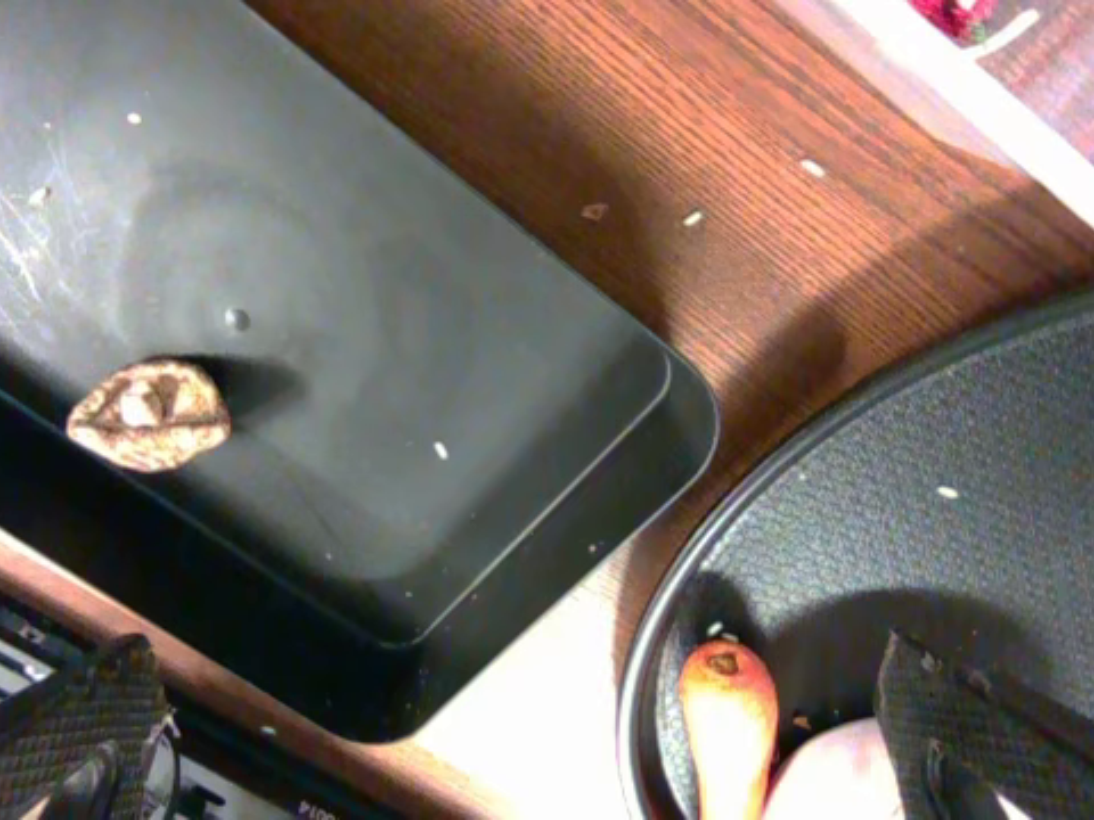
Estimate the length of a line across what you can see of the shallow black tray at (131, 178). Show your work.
Real span ≈ 17.7 cm
Opposite edges: (87, 579), (380, 118)
Apparent span = √((380 - 87)² + (579 - 118)²) = 546 px
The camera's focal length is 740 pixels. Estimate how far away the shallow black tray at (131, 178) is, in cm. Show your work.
Depth = focal length × real span / apparent span = 740 × 17.7 / 546 = 24.0 cm
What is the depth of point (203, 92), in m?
0.214
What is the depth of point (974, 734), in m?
0.076
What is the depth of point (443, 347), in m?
0.241
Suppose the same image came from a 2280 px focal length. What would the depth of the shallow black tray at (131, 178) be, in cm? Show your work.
Depth = focal length × real span / apparent span = 2280 × 17.7 / 546 = 73.9 cm
